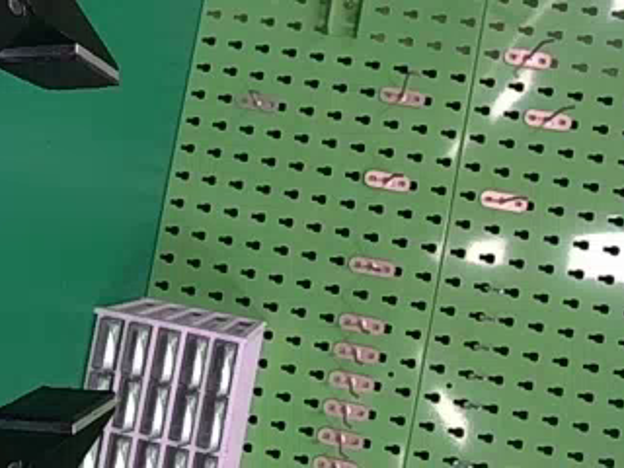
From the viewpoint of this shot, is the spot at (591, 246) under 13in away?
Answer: no
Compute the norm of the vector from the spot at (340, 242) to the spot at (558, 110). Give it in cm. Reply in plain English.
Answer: From the spot at (340, 242) to the spot at (558, 110) it is 43.1cm.
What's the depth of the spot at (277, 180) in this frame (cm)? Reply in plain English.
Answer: Seen from the camera, the spot at (277, 180) lies at a depth of 73.9cm.
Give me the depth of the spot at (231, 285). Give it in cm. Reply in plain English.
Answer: The camera sees the spot at (231, 285) at a depth of 73.9cm.
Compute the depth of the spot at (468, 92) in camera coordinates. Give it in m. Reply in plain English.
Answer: The spot at (468, 92) is at a depth of 0.717m.
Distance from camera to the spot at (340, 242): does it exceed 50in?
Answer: no
